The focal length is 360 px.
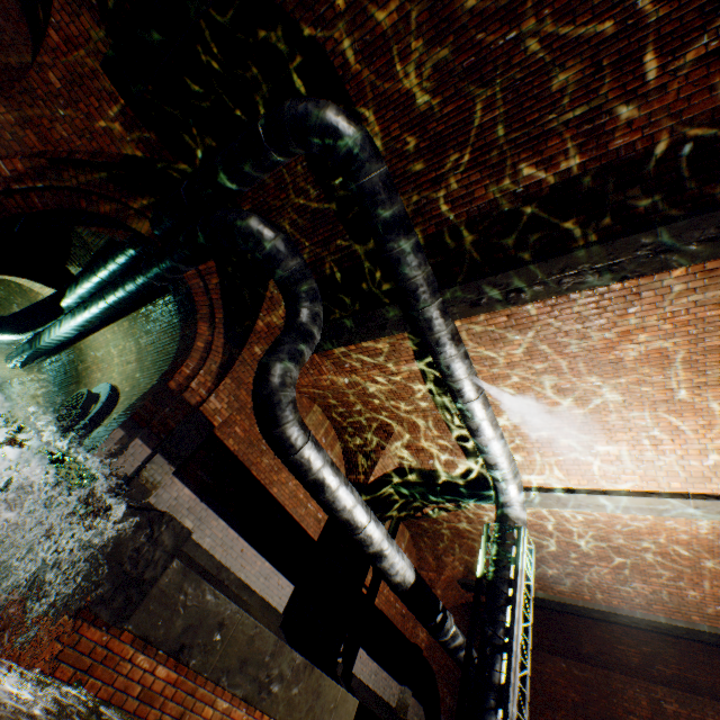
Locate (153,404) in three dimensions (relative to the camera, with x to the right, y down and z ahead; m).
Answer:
(-3.59, 0.77, 6.27)

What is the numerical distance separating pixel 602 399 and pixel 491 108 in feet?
16.0

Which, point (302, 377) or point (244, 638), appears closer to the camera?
point (244, 638)

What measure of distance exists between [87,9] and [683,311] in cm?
919

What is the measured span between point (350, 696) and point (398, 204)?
7.50m

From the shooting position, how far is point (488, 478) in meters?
8.18

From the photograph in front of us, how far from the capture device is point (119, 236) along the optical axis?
6734mm

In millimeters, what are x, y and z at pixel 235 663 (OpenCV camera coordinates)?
(-1484, 3619, 4297)

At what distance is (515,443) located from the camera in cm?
746

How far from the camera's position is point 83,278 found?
348 inches

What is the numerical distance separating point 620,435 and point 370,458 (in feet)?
17.8

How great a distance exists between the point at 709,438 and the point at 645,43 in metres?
5.62

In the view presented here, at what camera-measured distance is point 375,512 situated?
976cm

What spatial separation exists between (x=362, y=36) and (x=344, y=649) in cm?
1188

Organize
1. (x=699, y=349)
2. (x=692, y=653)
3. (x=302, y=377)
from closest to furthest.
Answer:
(x=699, y=349) < (x=302, y=377) < (x=692, y=653)

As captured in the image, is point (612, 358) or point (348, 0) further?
point (612, 358)

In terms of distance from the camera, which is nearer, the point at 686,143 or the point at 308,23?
the point at 686,143

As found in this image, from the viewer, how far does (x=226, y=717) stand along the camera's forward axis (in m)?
4.18

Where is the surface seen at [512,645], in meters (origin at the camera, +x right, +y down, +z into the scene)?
(2.34, 4.37, 5.52)

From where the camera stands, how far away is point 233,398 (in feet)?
23.5

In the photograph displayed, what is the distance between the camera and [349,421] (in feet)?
30.8

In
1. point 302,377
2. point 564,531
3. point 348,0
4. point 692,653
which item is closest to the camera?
point 348,0

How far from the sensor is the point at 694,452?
595 cm
